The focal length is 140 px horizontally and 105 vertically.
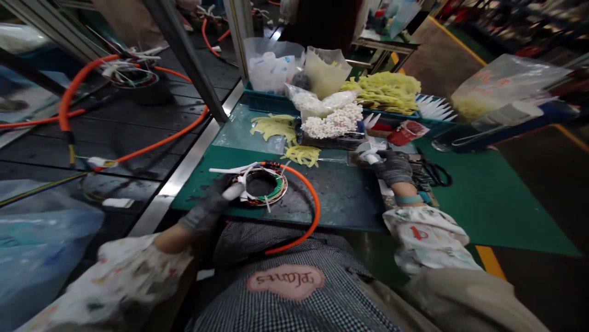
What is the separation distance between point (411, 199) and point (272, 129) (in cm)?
43.5

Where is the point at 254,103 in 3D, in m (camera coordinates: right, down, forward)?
(-0.123, -0.272, 0.467)

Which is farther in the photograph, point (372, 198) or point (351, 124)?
point (372, 198)

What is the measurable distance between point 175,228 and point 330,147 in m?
0.431

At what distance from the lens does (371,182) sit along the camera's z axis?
41.7 cm

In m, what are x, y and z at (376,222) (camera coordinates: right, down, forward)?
(0.207, 0.182, 0.354)

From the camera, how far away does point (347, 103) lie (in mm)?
345

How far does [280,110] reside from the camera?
479 mm

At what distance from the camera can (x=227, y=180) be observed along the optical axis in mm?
292

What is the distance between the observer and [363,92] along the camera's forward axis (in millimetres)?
435

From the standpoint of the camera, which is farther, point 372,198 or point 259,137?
point 259,137

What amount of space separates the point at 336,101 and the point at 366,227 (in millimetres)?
400

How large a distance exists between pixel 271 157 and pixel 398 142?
44.1 centimetres

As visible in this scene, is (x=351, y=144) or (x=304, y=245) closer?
(x=304, y=245)

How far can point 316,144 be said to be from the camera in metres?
0.438

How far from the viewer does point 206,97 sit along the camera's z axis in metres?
0.360

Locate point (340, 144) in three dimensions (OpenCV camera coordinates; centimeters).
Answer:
(14.7, -8.9, 44.0)

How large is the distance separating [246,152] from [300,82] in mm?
298

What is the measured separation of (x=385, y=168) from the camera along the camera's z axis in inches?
13.72

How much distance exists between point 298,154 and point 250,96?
285 millimetres

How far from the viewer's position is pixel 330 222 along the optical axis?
341 mm

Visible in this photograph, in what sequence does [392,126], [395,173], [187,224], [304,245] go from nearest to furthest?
1. [187,224]
2. [395,173]
3. [304,245]
4. [392,126]

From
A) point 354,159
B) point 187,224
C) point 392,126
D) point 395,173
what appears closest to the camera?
point 187,224
